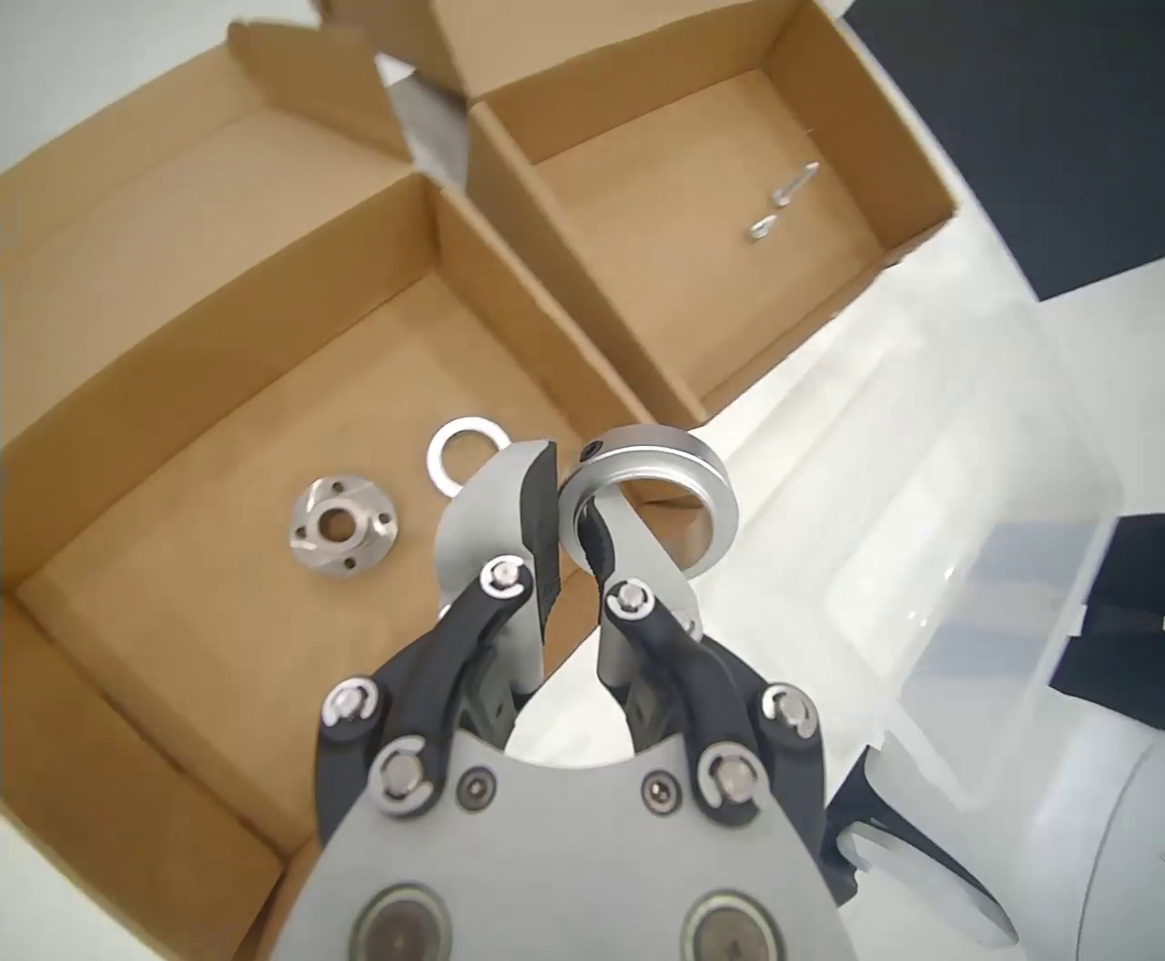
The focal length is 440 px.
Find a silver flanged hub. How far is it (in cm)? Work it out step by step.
Location: (313, 522)
Edges: (289, 526), (398, 526)
Apparent size = 398 - 289 = 109 px
Actual size: about 5.6 cm
Depth = focal length * actual size / apparent size = 440 * 5.6 / 109 = 22.6 cm
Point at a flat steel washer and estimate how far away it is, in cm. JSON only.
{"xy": [435, 456], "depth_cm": 24.8}
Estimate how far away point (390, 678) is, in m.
0.075
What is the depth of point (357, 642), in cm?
23.9
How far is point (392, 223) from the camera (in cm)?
22.2
